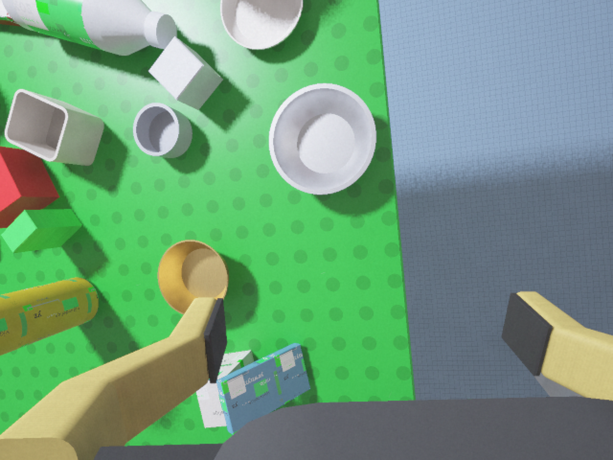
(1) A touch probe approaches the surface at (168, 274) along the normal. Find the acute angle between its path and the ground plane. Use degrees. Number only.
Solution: 23
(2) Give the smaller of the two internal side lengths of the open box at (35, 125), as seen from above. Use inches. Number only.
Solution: 2.0
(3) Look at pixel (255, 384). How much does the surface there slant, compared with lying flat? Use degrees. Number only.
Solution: 52
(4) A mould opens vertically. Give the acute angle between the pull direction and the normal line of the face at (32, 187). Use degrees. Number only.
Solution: 90
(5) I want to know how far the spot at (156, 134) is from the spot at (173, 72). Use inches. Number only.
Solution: 2.9
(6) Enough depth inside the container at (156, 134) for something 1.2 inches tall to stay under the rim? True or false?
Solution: false
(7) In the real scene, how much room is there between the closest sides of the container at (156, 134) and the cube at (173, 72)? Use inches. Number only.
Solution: 0.5
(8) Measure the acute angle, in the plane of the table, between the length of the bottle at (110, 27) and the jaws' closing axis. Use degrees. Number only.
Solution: 19
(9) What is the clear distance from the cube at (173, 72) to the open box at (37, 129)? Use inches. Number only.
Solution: 3.7
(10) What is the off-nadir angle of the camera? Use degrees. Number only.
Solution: 14
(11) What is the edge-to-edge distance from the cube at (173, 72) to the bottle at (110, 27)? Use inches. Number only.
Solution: 0.3
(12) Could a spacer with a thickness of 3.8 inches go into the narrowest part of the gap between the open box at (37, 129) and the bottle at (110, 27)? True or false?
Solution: false
